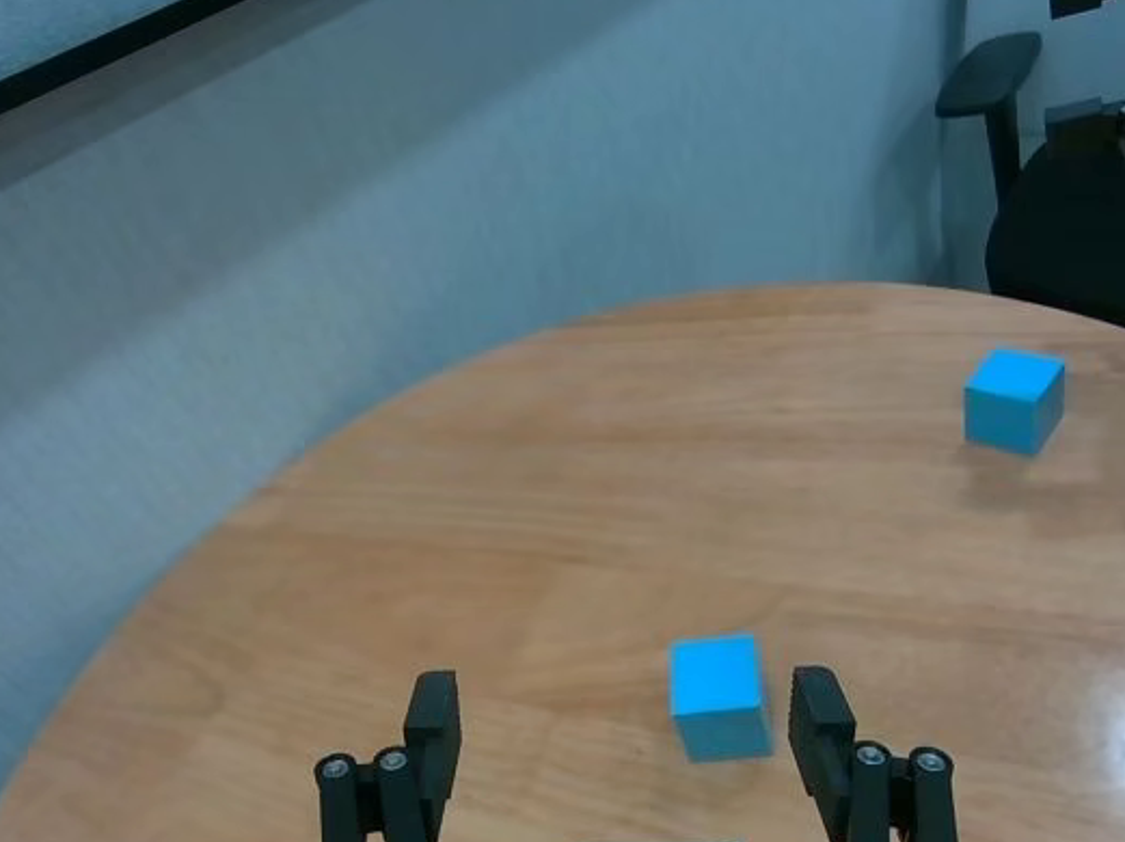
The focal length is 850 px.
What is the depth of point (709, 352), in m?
0.489
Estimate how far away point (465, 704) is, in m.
0.351
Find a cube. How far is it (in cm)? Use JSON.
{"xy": [717, 696], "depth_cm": 28.3}
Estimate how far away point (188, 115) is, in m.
0.453
